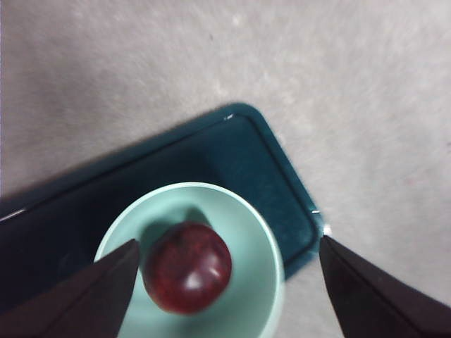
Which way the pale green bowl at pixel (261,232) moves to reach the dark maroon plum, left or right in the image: left.
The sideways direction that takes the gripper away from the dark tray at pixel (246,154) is left.
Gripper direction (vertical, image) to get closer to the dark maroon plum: down.
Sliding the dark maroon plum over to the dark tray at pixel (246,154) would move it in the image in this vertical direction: up.
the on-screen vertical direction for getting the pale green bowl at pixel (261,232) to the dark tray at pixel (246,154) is up
